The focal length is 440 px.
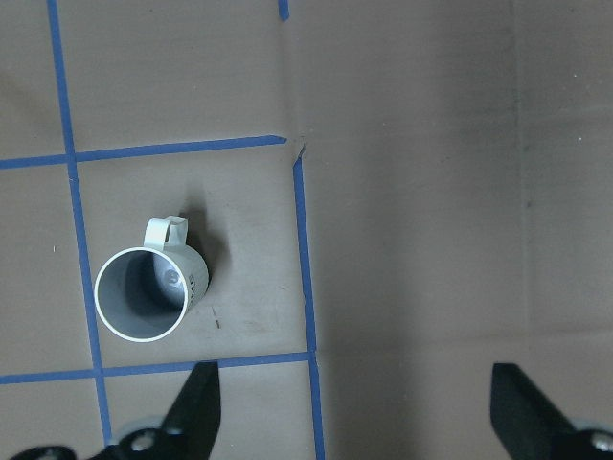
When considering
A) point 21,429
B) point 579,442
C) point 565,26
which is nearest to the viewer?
point 579,442

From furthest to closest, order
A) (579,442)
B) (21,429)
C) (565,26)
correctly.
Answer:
(21,429)
(565,26)
(579,442)

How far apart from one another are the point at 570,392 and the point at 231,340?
0.384 metres

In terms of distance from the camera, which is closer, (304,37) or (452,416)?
(304,37)

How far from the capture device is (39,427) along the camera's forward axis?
0.498 m

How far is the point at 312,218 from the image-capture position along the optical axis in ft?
1.571

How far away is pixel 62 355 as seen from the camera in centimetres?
49.2

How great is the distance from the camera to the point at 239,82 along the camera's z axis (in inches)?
18.35

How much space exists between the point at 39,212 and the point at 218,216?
0.635ft

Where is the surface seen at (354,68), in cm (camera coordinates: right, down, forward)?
(4.6, -16.8, 46.5)

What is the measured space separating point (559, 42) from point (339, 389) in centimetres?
44.1

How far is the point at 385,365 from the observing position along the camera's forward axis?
493mm

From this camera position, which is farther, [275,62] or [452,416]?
[452,416]

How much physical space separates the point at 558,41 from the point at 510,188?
0.160 meters

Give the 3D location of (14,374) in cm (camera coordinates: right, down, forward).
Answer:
(-33.1, 16.2, 49.3)

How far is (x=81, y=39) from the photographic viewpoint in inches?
18.17

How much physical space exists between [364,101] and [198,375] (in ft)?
1.272

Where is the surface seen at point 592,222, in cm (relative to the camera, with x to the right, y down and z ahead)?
(30.5, -0.7, 47.9)

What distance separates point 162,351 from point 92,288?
4.05 inches

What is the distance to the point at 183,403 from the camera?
0.120 metres

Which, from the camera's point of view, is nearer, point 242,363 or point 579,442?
point 579,442

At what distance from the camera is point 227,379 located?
0.495m

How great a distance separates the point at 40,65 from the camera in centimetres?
46.4
